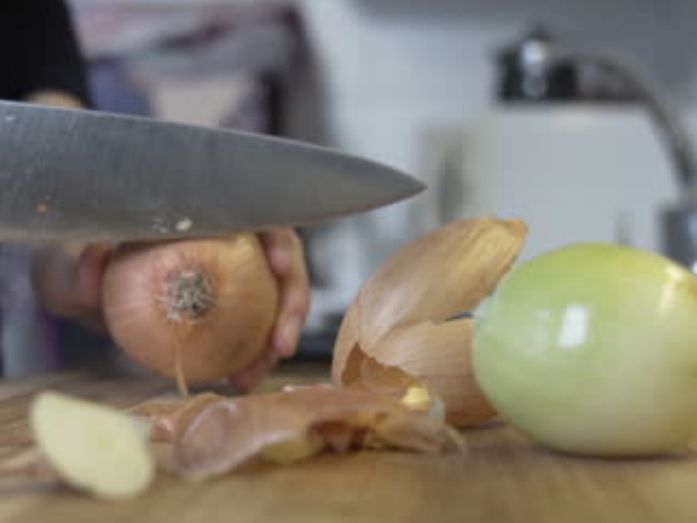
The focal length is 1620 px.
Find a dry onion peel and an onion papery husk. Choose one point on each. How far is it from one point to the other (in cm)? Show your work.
Dry onion peel: pixel (289, 428), depth ≈ 47.7 cm
Onion papery husk: pixel (426, 315), depth ≈ 55.8 cm
Difference in the image plane ≈ 5.7 cm
Depth difference = 55.8 - 47.7 = 8.1 cm
Straight-line distance = sqrt(difference in the image plane^2 + depth difference^2) = sqrt(5.7^2 + 8.1^2) = 9.9 cm
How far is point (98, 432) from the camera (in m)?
0.448
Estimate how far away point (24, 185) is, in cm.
60.6
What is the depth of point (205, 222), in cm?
62.2
